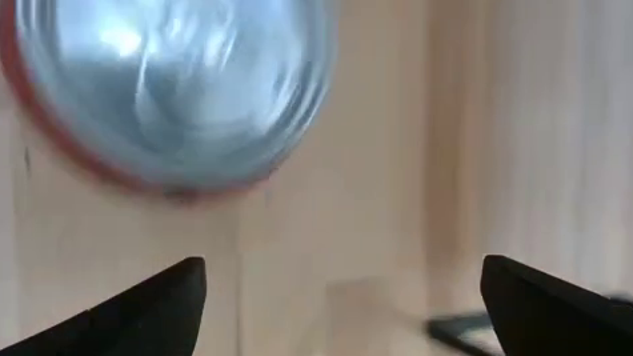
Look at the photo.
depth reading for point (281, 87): 8.4 inches
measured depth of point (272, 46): 8.2 inches
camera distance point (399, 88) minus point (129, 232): 2.3 inches
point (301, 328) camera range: 8.9 inches
